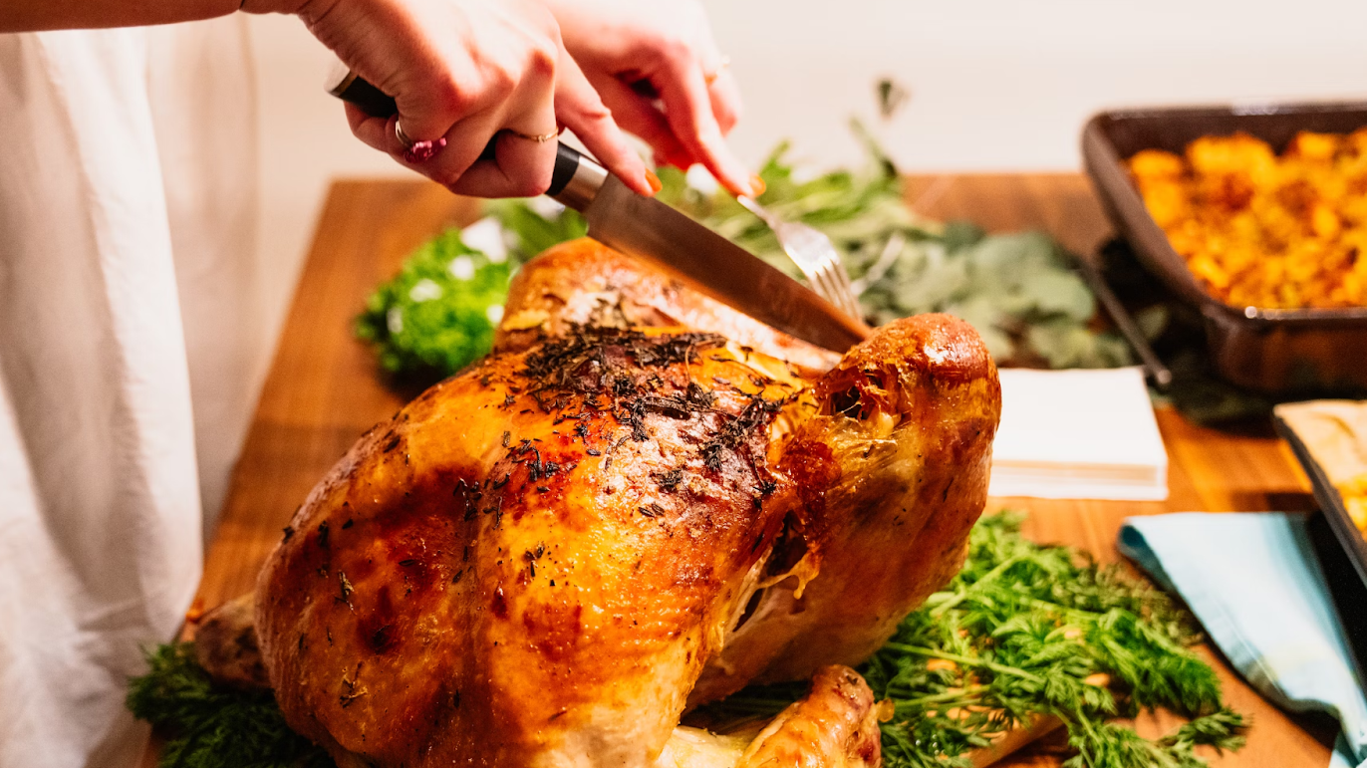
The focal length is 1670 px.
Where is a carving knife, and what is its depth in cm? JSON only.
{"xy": [666, 237], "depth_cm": 81.3}
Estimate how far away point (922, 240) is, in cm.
120.6
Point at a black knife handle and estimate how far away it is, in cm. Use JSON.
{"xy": [390, 108], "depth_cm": 75.8}
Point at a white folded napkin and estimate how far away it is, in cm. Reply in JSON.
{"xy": [1077, 436], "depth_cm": 101.0}
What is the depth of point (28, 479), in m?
0.87
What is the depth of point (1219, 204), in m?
1.15
